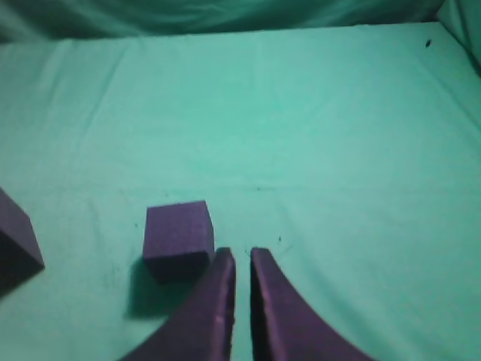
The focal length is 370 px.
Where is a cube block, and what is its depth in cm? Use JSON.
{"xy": [177, 236], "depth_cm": 32.2}
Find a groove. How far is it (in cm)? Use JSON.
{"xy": [15, 241], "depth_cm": 32.5}
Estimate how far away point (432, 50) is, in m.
0.560
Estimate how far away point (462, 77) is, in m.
0.511
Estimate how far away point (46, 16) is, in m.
0.705
